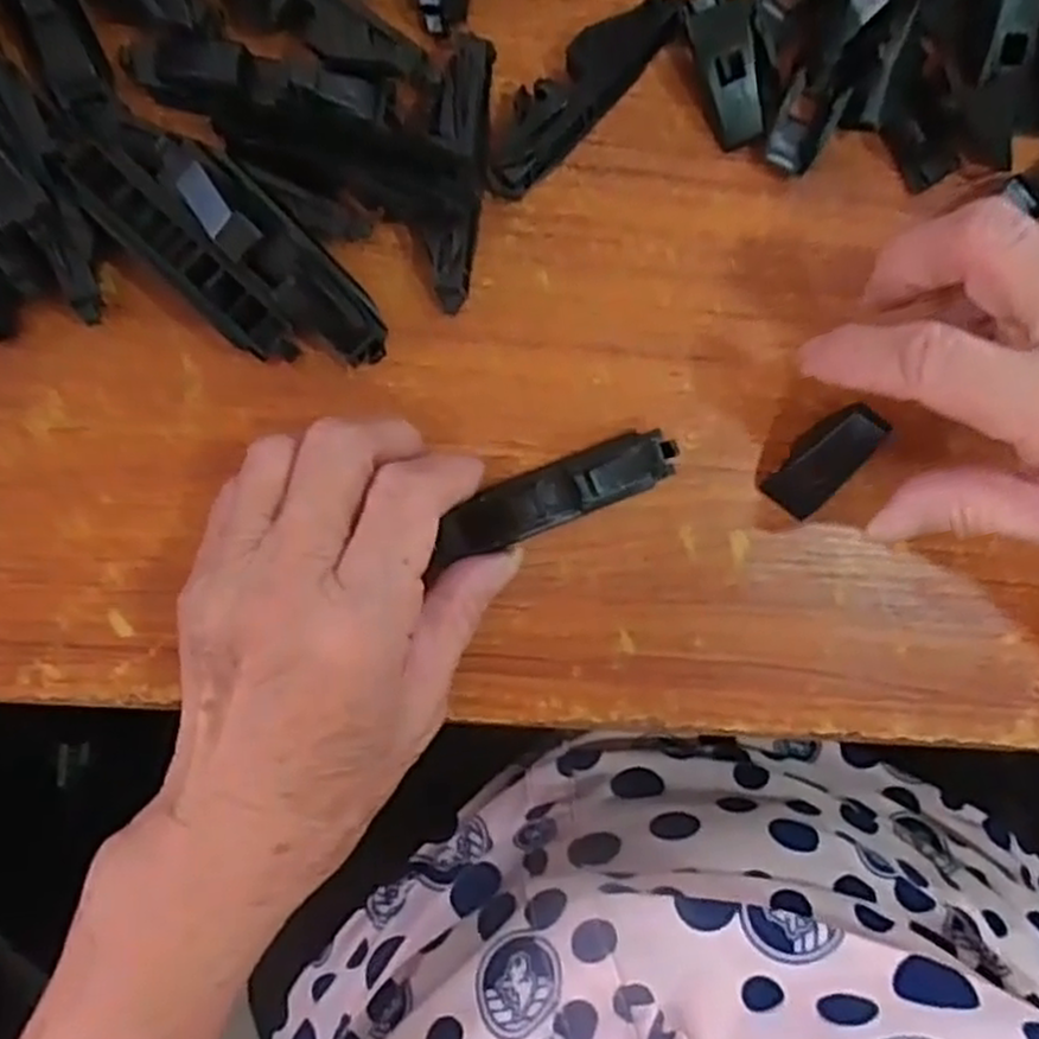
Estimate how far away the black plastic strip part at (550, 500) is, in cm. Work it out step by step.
Edges: (430, 558), (678, 447)
Real size ~ 8.6 cm
Size in the image = sqrt((678 - 430)**2 + (558 - 447)**2) = 272 px
Focal length ~ 880 px
Depth = focal length * real size / size in the image = 880 * 8.6 / 272 = 27.8 cm
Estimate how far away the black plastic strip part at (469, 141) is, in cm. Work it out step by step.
Edges: (466, 33), (443, 310)
Real size ~ 8.4 cm
Size in the image = sqrt((466 - 443)**2 + (310 - 33)**2) = 278 px
Depth = focal length * real size / size in the image = 880 * 8.4 / 278 = 26.6 cm
